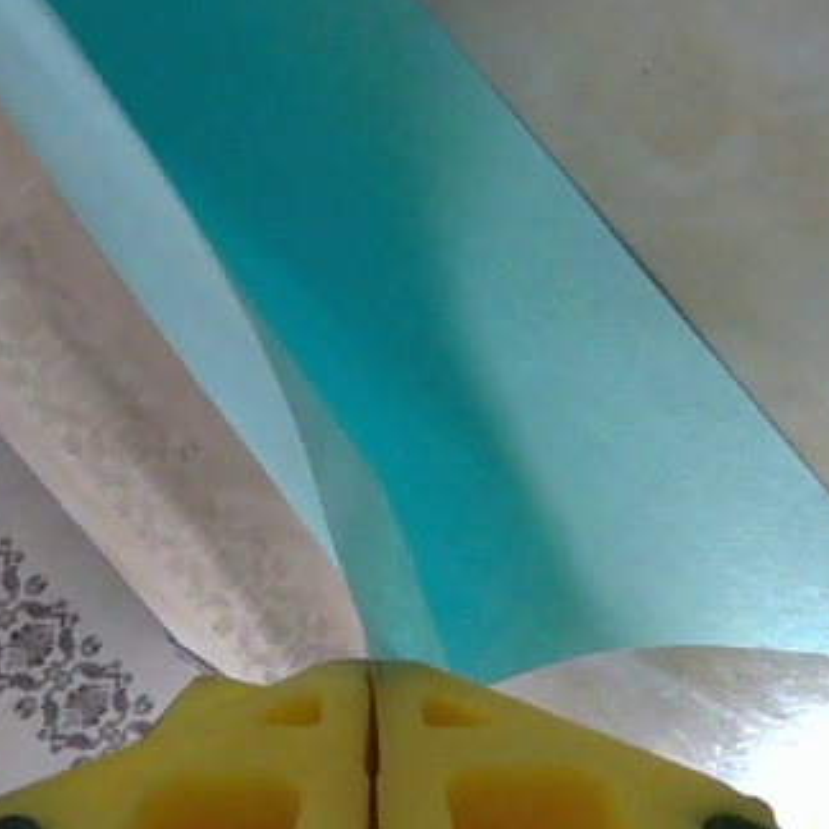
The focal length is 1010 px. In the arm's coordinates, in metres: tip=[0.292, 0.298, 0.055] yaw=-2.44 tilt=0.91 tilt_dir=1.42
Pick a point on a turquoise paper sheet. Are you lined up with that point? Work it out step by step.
Turquoise paper sheet: pixel (536, 479)
Where the gripper would land if lowered straight down: (643, 418)
Error right in the image ≈ -0.009 m
Error up in the image ≈ -0.026 m
Image right, in the arm's axes = (cos(yaw), sin(yaw)) = (cos(-2.44), sin(-2.44)) = (-0.764, -0.645)
Image up, in the arm's axes = (-sin(yaw), cos(yaw)) = (0.645, -0.764)
Move = error right * image right + error up * image up = -0.009 * (-0.764, -0.645) + (-0.026) * (0.645, -0.764) = (-0.010, 0.026) m
New position = tip + move = (0.292, 0.298) + (-0.010, 0.026) = (0.282, 0.324) m
Distance to move = sqrt((-0.010)^2 + 0.026^2) = 0.028 m
Lined up (within 0.02 m)? 0.028 >= 0.02, so no
